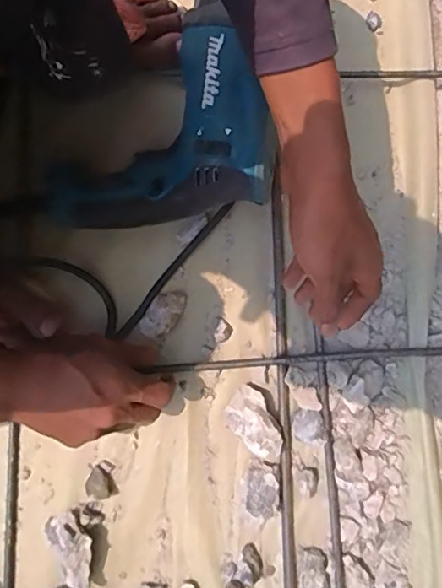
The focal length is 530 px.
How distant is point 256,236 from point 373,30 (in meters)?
0.239

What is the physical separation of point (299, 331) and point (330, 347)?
0.101ft

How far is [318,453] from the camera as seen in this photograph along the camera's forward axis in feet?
1.585

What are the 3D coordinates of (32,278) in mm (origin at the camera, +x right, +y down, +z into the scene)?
(-169, -20, 496)

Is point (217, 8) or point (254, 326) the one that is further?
point (254, 326)

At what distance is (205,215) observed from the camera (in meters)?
0.487

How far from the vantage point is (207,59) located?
16.21 inches

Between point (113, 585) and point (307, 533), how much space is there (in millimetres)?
164

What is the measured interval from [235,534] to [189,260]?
0.767 feet

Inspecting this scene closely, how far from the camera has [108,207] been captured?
1.445 ft

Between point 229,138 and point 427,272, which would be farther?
point 427,272

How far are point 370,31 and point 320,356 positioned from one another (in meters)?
0.321

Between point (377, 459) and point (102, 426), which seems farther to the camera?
point (377, 459)

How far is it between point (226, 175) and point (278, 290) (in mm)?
126

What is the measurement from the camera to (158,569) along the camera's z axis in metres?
0.490

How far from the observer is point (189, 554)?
48.9 centimetres

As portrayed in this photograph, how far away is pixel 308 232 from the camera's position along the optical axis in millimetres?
323

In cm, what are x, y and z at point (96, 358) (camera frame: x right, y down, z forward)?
(-9.2, 4.3, 42.0)

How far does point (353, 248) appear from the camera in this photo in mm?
334

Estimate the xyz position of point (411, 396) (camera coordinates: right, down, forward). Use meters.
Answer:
(0.165, 0.082, 0.469)

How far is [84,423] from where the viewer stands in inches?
16.42
